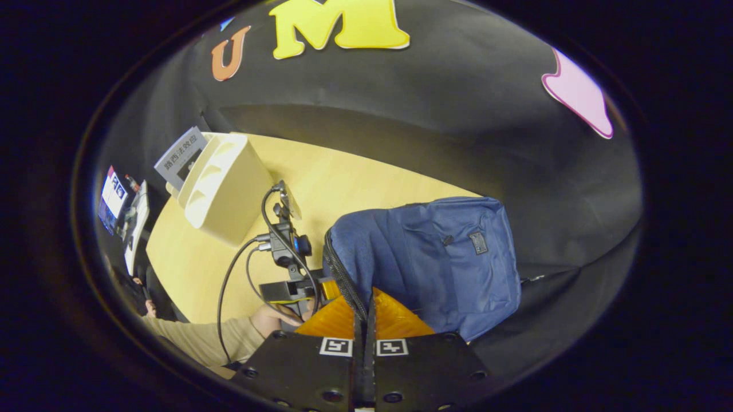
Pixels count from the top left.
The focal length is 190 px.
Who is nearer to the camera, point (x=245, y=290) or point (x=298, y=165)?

point (x=245, y=290)

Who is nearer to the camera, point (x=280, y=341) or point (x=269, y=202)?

point (x=280, y=341)

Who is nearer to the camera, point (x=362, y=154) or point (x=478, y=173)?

point (x=478, y=173)

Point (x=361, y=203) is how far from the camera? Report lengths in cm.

45.6 centimetres

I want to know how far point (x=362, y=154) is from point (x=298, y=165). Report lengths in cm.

19.7 centimetres

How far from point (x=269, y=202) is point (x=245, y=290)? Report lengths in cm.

27.8 centimetres

